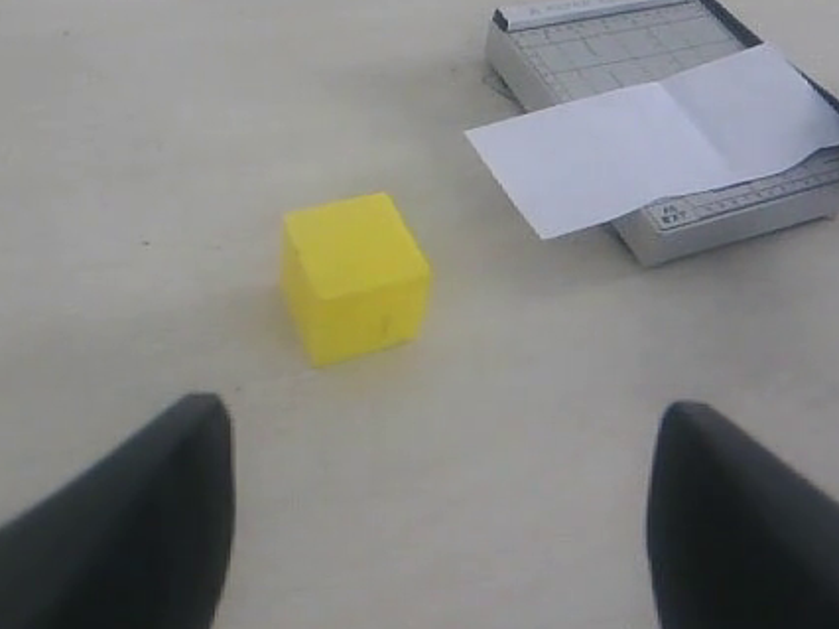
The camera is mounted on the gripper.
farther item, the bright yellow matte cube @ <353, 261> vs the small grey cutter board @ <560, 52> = small grey cutter board
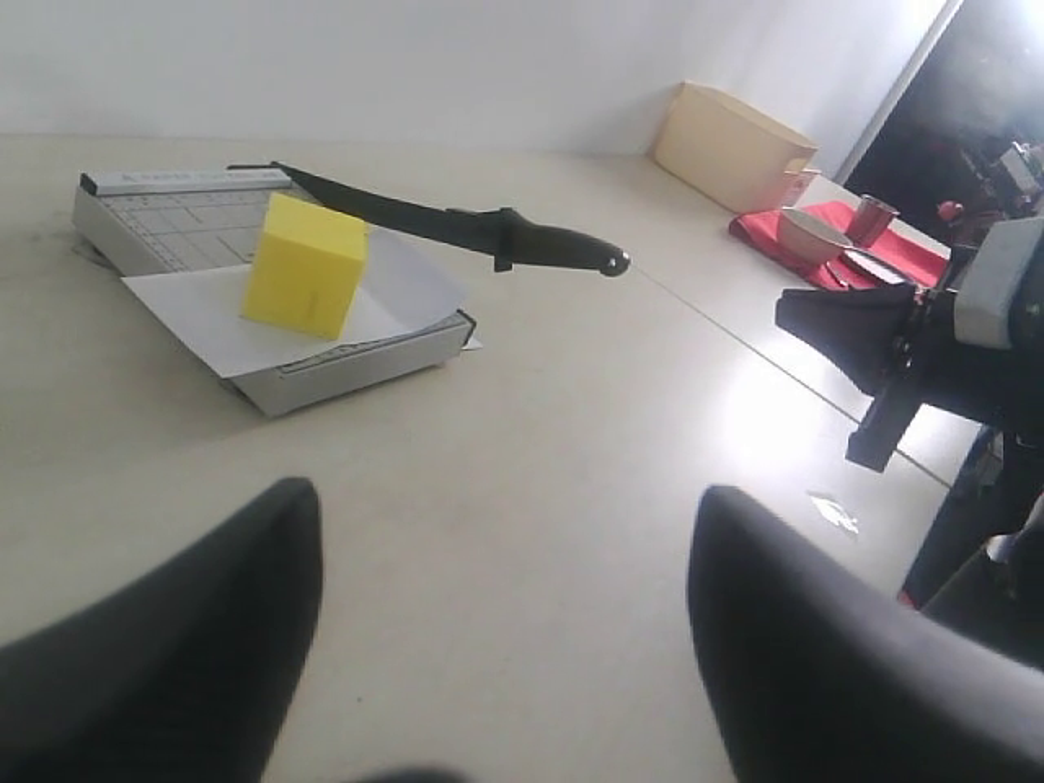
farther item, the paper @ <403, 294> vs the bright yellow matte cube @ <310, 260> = paper
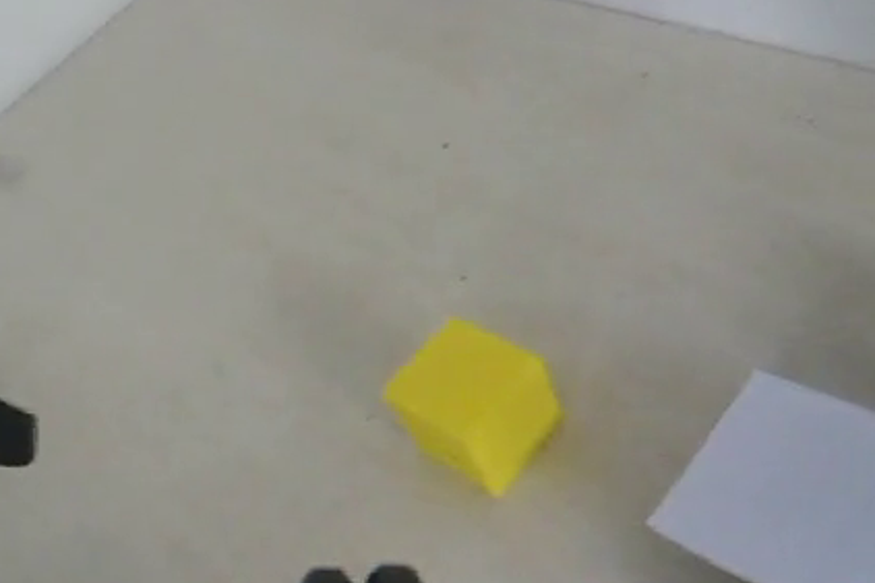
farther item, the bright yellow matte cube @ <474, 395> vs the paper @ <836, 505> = bright yellow matte cube
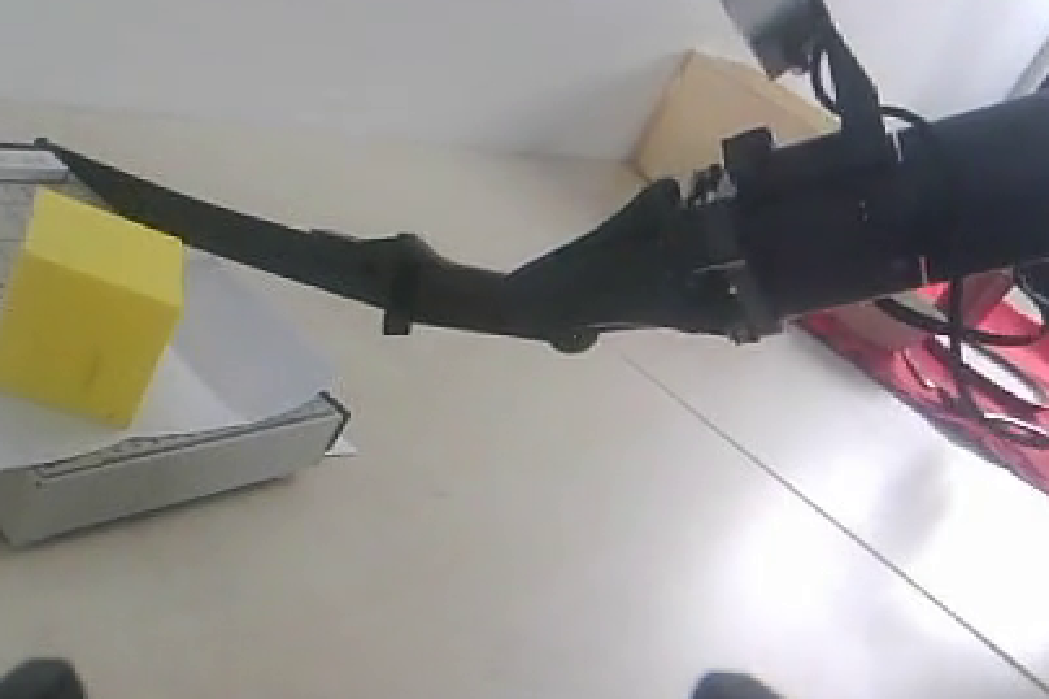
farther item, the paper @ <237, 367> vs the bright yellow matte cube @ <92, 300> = paper
